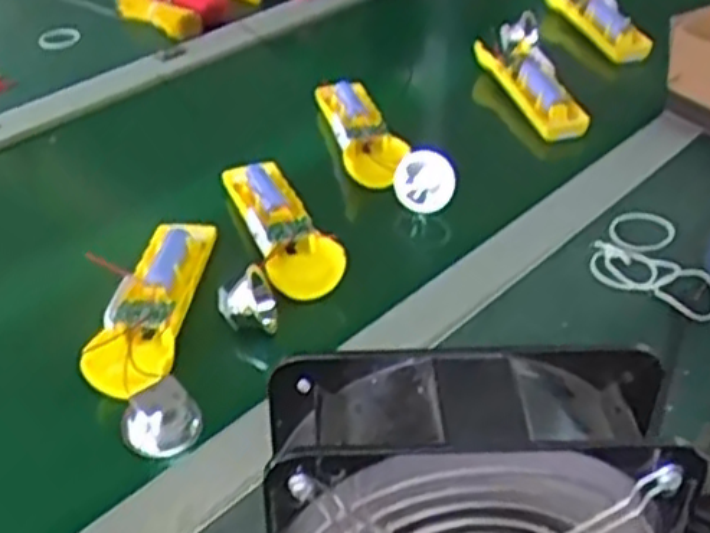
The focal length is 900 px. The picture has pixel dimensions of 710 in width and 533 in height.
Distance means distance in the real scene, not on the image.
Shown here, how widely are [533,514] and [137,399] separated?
0.25 meters

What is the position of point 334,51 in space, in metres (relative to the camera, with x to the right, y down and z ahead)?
(-0.026, -0.280, 1.173)

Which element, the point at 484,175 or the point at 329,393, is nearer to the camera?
the point at 329,393

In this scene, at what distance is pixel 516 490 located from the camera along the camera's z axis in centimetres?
30.2

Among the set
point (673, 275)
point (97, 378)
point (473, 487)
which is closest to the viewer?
point (473, 487)

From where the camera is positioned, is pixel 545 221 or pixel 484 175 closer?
pixel 545 221

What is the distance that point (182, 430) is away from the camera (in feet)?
1.65

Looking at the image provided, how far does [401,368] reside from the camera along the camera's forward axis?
0.33 meters

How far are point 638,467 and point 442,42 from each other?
0.99m

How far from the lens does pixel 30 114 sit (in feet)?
2.64

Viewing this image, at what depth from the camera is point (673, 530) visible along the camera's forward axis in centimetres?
32.6

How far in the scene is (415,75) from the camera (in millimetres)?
1274

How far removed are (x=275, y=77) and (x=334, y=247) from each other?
544mm

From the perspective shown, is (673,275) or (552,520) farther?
(673,275)

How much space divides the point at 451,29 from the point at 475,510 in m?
0.98

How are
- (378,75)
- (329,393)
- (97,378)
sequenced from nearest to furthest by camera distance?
(329,393)
(97,378)
(378,75)

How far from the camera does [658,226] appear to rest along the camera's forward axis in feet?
2.20

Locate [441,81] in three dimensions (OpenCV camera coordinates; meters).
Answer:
(0.122, -0.261, 1.275)

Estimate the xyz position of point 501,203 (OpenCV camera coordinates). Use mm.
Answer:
(216, -92, 1331)

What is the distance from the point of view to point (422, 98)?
130.3 centimetres

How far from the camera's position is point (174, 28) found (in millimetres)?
957

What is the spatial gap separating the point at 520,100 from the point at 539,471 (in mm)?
602

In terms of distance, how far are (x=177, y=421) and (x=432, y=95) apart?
2.907 feet
